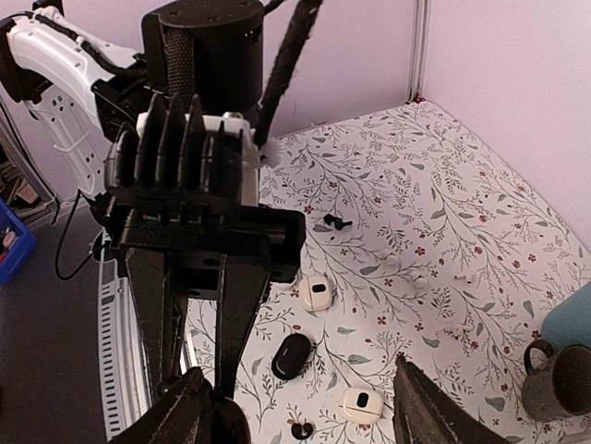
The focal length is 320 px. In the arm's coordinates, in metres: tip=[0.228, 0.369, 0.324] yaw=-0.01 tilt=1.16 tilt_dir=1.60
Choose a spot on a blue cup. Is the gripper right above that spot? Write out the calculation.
Blue cup: at (557, 326)
Where the gripper would land: (326, 429)
Offset right in the image ≈ 0.328 m
Offset up in the image ≈ 0.068 m
Image right, in the arm's axes = (cos(yaw), sin(yaw)) = (cos(-0.01), sin(-0.01)) = (1.000, -0.010)
Image up, in the arm's axes = (-sin(yaw), cos(yaw)) = (0.010, 1.000)
Move = offset right * image right + offset up * image up = 0.328 * (1.000, -0.010) + 0.068 * (0.010, 1.000) = (0.329, 0.065) m
New position = tip + move = (0.228, 0.369) + (0.329, 0.065) = (0.557, 0.434) m
Distance to move = sqrt(0.329^2 + 0.065^2) = 0.335 m
Lined up (within 0.02 m)? 0.335 >= 0.02, so no
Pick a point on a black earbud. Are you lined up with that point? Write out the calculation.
Black earbud: at (300, 432)
Where the gripper would land: (326, 429)
Offset right in the image ≈ -0.032 m
Offset up in the image ≈ -0.002 m
Image right, in the arm's axes = (cos(yaw), sin(yaw)) = (cos(-0.01), sin(-0.01)) = (1.000, -0.010)
Image up, in the arm's axes = (-sin(yaw), cos(yaw)) = (0.010, 1.000)
Move = offset right * image right + offset up * image up = -0.032 * (1.000, -0.010) + (-0.002) * (0.010, 1.000) = (-0.032, -0.002) m
New position = tip + move = (0.228, 0.369) + (-0.032, -0.002) = (0.196, 0.367) m
Distance to move = sqrt((-0.032)^2 + (-0.002)^2) = 0.032 m
Lined up (within 0.02 m)? 0.032 >= 0.02, so no
